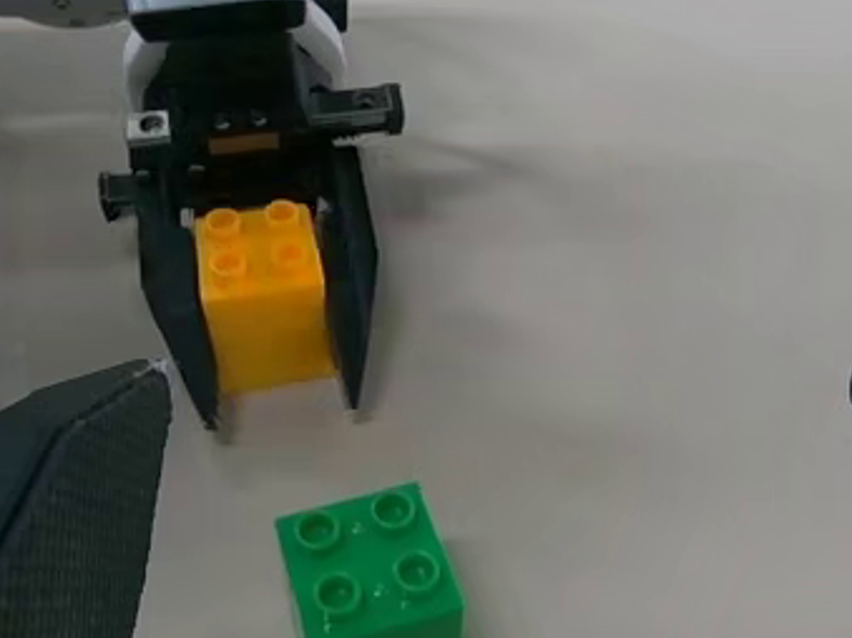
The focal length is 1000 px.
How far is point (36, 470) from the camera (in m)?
0.07
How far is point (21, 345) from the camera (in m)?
0.28
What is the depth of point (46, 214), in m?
0.32
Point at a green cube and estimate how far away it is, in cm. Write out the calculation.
Position in the image: (378, 604)
Edge pixels: (296, 624), (457, 584)
Size in pixels = sqrt((457 - 296)^2 + (624 - 584)^2) = 166 px
True size ≈ 3.0 cm
Distance = focal length * true size / size in pixels = 1000 * 3.0 / 166 = 18.1 cm
